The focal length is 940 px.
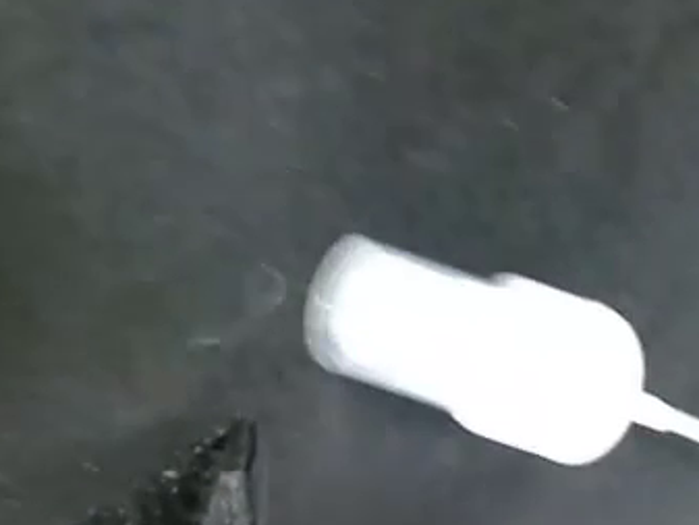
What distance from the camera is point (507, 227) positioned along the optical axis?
5.43 inches

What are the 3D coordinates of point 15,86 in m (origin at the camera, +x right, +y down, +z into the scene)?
(-0.037, -0.019, 0.105)

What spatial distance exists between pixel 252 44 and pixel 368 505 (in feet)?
0.30

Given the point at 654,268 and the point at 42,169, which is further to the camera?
the point at 654,268

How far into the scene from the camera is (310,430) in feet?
0.50

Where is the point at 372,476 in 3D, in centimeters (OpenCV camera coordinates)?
(0.4, 3.8, 16.5)

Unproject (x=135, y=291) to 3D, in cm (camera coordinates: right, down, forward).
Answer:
(-2.9, 0.4, 12.6)

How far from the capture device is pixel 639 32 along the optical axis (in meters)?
0.12

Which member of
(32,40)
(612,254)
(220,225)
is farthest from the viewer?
(612,254)

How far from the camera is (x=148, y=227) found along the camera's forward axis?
0.12m

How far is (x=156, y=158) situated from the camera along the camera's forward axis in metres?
0.12

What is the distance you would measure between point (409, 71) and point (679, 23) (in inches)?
1.42

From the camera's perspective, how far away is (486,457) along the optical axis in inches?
6.74

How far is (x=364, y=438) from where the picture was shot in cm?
15.8

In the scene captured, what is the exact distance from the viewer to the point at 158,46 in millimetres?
107

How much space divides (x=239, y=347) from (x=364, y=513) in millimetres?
51

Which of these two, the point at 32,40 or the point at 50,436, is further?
the point at 50,436

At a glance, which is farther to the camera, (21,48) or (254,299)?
(254,299)

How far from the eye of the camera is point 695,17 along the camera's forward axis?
124 mm

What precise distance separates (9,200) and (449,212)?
0.06 meters

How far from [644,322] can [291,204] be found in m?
0.07

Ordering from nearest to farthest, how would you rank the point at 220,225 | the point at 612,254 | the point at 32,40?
the point at 32,40
the point at 220,225
the point at 612,254

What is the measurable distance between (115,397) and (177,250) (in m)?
0.03
